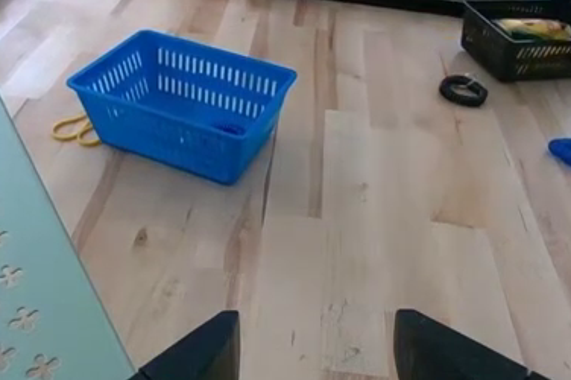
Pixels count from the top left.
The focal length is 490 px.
I need to move sideways to line up with the blue bin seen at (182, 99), and the move is 98 millimetres left.
Relative to the camera, the blue bin sits at a depth of 454 millimetres.
